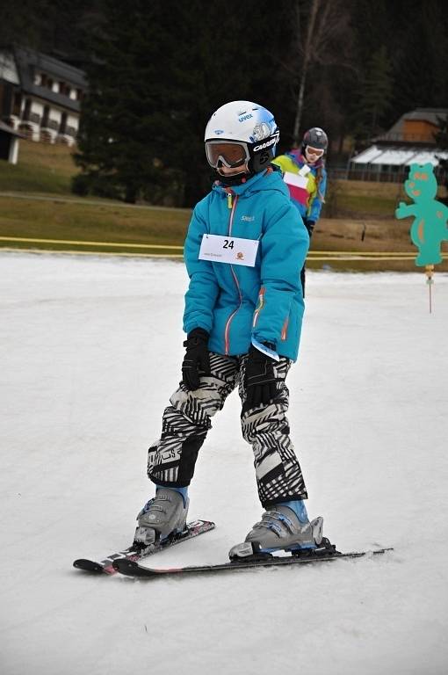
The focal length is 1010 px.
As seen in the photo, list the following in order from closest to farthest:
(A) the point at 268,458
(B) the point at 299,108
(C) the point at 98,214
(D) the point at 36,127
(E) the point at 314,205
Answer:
1. (A) the point at 268,458
2. (E) the point at 314,205
3. (C) the point at 98,214
4. (B) the point at 299,108
5. (D) the point at 36,127

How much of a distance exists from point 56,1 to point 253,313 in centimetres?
6756

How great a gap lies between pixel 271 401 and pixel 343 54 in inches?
1316

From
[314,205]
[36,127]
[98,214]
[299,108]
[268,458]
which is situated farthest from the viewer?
[36,127]

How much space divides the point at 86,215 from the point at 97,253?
6791mm

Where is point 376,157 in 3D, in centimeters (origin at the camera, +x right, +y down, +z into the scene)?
(1133, -1335, 7506)

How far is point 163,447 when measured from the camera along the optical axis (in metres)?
4.16

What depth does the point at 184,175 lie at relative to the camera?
34.9m

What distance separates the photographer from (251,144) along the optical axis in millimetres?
4020

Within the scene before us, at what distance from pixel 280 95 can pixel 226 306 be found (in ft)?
105

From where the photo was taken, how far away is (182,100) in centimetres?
3356

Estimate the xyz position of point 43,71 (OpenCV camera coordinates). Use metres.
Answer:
(-13.64, -20.08, 76.31)

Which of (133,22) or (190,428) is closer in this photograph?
(190,428)

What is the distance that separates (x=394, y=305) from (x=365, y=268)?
4.54m

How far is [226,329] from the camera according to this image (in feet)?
13.5

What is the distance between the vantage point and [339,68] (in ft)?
125

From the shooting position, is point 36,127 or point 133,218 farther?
point 36,127

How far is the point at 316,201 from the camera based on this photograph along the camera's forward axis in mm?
11031

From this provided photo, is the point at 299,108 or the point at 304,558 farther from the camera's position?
the point at 299,108

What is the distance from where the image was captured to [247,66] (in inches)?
1350

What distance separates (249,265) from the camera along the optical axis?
13.2 ft

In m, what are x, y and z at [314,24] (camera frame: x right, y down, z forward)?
(3.15, -10.83, 34.94)

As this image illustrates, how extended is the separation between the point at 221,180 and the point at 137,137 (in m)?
34.7
